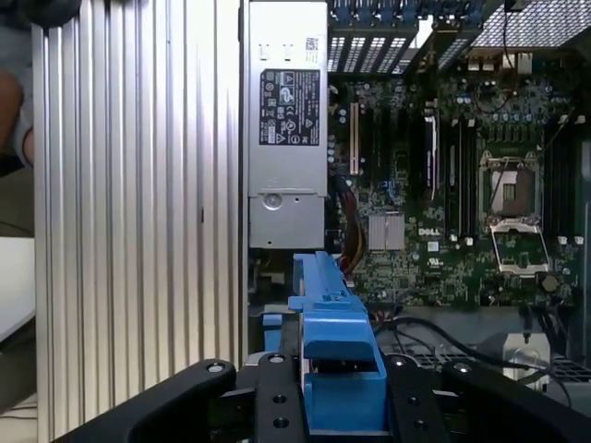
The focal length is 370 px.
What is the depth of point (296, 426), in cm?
8.0
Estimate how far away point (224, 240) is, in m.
0.496
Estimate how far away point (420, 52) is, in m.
0.392
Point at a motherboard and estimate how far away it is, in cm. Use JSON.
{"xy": [460, 170], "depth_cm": 45.4}
